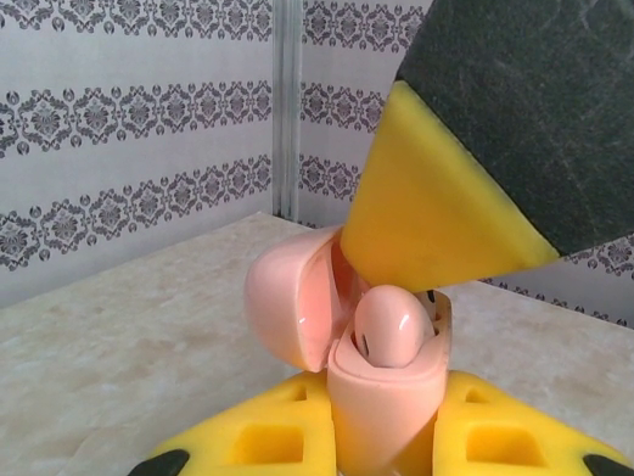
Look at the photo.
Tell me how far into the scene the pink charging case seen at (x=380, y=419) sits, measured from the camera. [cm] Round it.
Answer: 8 cm, roughly.
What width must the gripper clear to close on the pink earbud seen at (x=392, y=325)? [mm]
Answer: I'd put it at 14 mm.
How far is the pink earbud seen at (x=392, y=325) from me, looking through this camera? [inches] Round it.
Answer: That's 3 in.
